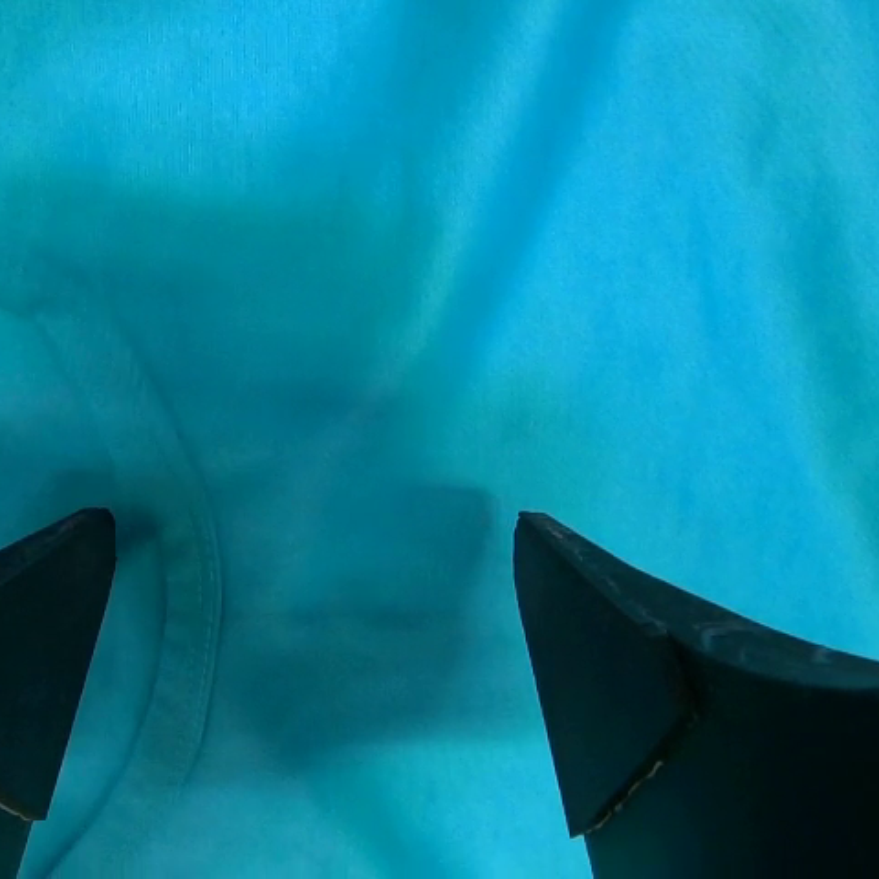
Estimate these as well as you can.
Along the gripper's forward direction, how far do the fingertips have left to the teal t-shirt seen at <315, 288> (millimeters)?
35 mm.

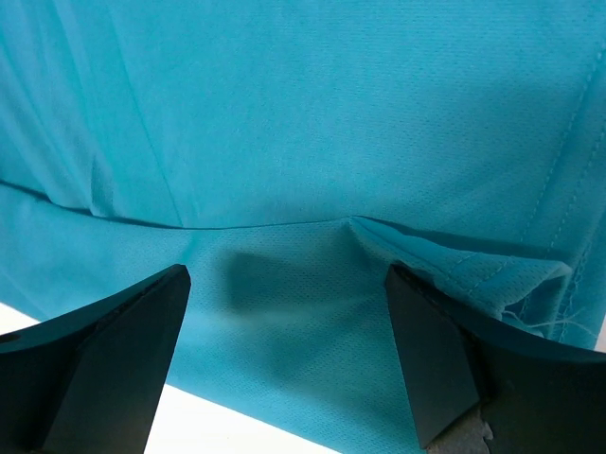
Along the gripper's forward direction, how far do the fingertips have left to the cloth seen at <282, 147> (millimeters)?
50 mm.

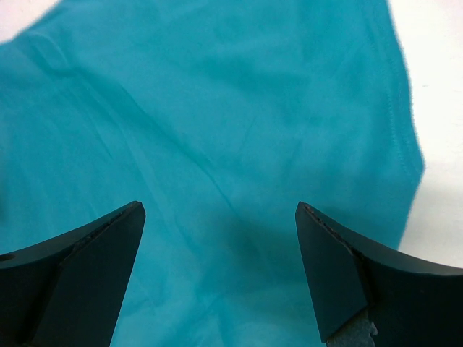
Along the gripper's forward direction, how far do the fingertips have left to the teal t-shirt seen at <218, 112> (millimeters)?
103 mm.

